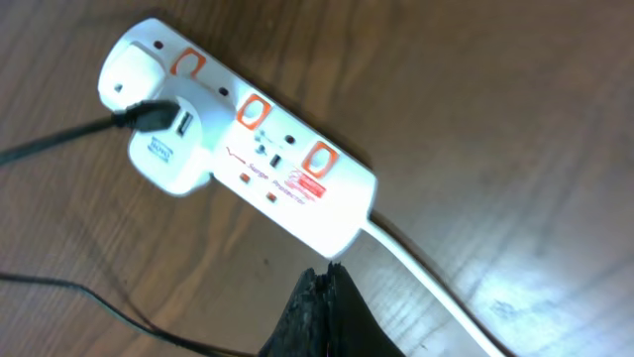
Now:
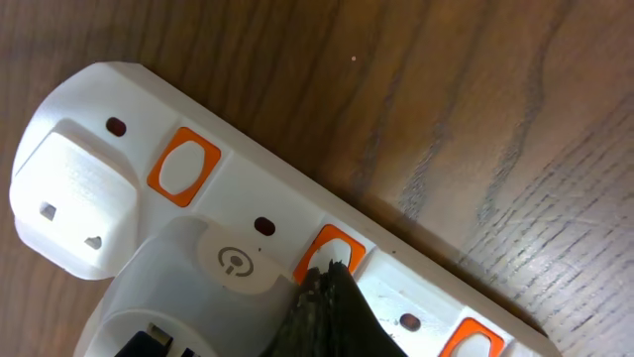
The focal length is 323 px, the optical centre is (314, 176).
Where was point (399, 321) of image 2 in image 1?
[284, 138]
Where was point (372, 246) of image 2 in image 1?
[274, 105]
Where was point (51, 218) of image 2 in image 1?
[119, 91]
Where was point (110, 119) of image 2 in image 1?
[156, 41]
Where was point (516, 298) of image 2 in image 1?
[354, 148]
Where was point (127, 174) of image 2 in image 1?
[161, 64]
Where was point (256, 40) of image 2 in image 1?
[226, 15]
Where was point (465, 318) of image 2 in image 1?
[317, 141]
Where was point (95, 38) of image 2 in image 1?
[148, 13]
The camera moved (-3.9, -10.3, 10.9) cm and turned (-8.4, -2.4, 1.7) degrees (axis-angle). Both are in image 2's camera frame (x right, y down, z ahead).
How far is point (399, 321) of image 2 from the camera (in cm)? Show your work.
In image 1: (284, 138)
Lens distortion: small
With the camera's turn undone = (284, 138) rotated by (8.4, 2.4, -1.7) degrees = (295, 90)
Shift in y = 90 − 321 = -231 px
Pixels from centre = 90 − 176 = -86 px
Depth = (focal length × move down − pixels from centre × move ahead) / shift = (323 × (-10.3) − (-86) × 10.9) / (-231) = (-3326.9 − (-937.4)) / (-231) = -2389.5 / (-231) = 10.3 cm
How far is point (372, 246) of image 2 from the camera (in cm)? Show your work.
In image 1: (274, 105)
Lens distortion: small
With the camera's turn undone = (274, 105) rotated by (8.4, 2.4, -1.7) degrees = (283, 55)
Shift in y = 55 − 246 = -191 px
Pixels from centre = 55 − 176 = -121 px
Depth = (focal length × move down − pixels from centre × move ahead) / shift = (323 × (-10.3) − (-121) × 10.9) / (-191) = (-3326.9 − (-1318.9)) / (-191) = -2008 / (-191) = 10.5 cm
